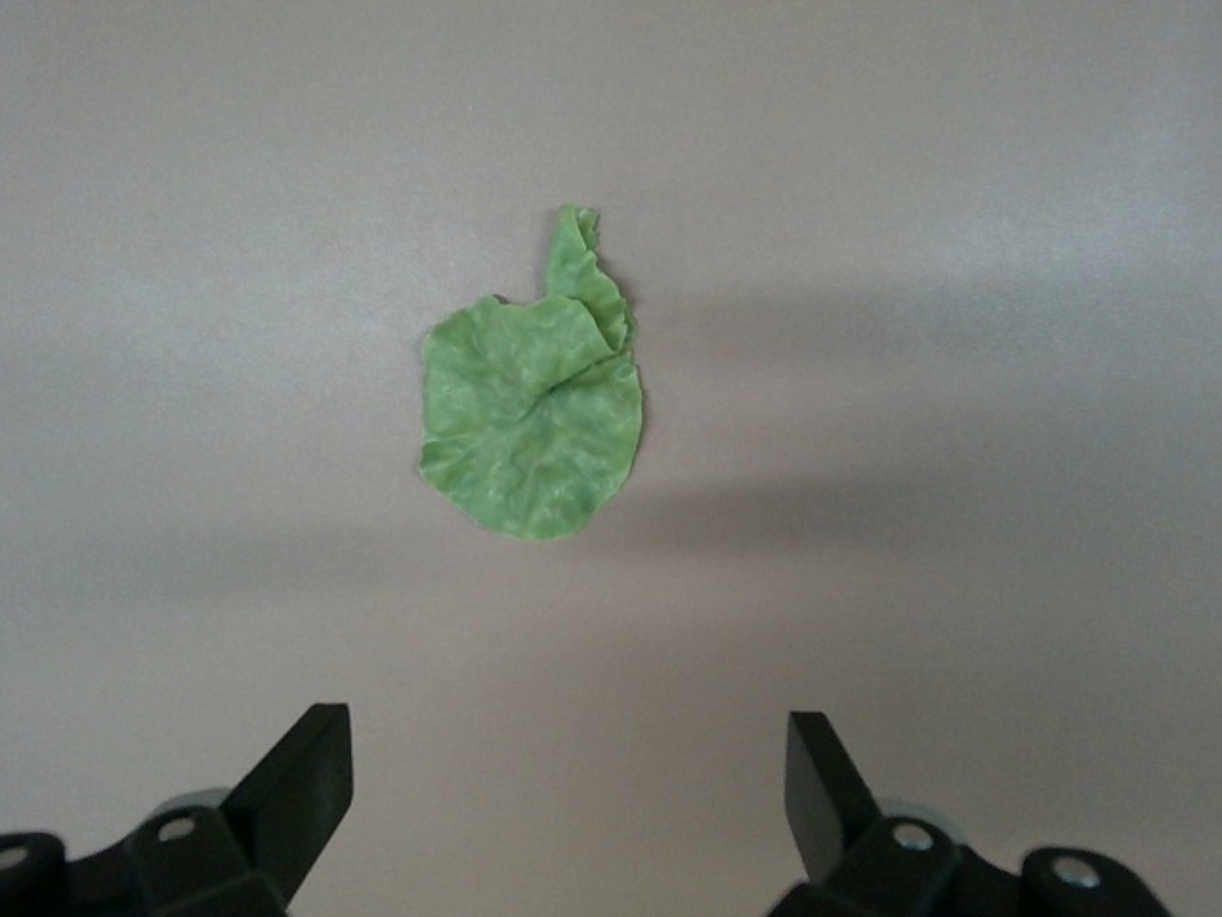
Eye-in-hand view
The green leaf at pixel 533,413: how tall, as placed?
23mm

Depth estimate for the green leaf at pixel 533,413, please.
342mm

